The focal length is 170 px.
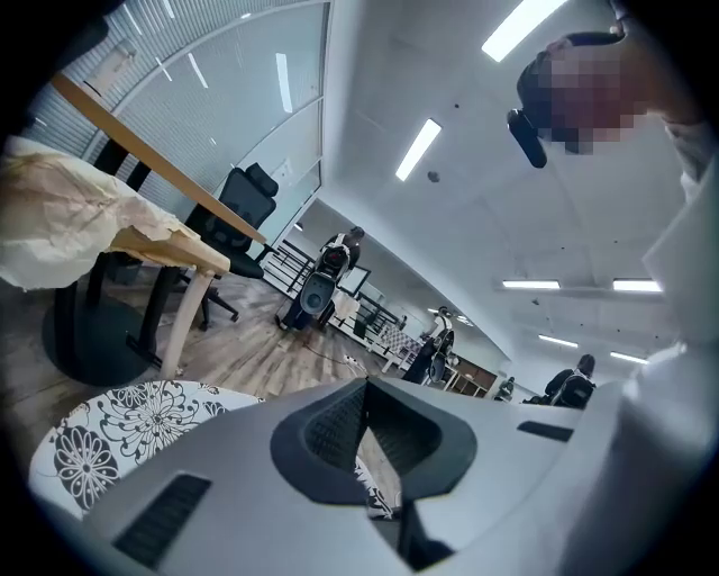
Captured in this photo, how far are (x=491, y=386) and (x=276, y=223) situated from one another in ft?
25.34

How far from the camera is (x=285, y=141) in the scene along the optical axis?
142.1 cm

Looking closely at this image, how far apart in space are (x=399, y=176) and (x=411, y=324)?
458.3 cm

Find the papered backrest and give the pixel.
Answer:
(67,214)

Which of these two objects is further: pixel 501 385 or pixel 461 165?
pixel 501 385

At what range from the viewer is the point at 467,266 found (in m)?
4.11

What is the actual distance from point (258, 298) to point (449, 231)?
425.0cm

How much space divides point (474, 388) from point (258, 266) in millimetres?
7145

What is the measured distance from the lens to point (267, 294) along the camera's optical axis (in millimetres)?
2550

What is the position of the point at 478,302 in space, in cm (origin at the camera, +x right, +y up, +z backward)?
(327.2, -32.1, -419.4)

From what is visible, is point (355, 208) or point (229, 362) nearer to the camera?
point (229, 362)

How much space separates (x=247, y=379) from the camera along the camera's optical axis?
0.80 metres

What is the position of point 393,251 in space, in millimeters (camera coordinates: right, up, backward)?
(721, 872, -3666)

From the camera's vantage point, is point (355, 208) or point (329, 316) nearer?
point (329, 316)

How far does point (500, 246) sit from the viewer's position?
3.15 m

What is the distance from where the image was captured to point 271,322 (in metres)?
1.73

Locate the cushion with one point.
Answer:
[124, 422]

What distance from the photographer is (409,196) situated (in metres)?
3.58

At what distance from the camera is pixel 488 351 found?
5132 millimetres

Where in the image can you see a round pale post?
(187, 320)
